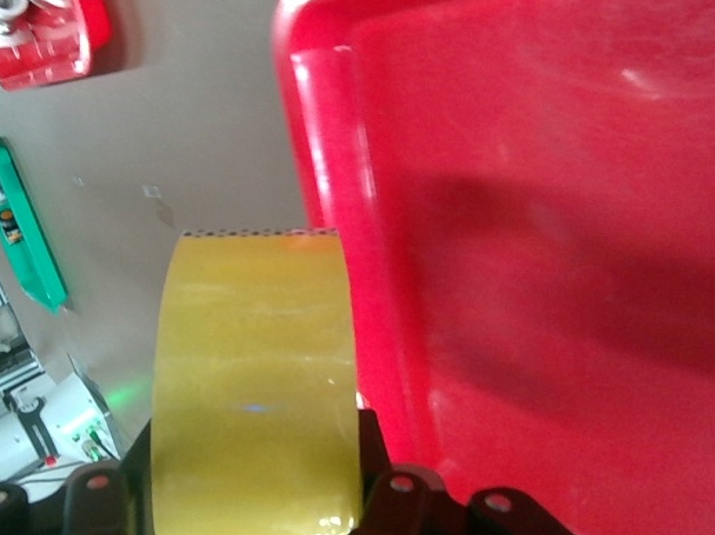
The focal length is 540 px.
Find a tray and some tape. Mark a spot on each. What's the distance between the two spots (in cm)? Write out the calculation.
Tray: at (522, 186), depth ≈ 21.8 cm
Tape: at (254, 379), depth ≈ 12.9 cm
Difference in the image plane ≈ 11.6 cm
Depth difference = 21.8 - 12.9 = 8.9 cm
Total distance = √(difference in the image plane² + depth difference²) = √(11.6² + 8.9²) = 14.6 cm
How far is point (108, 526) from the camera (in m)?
0.098
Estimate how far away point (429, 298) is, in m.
0.284
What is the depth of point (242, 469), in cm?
12.3
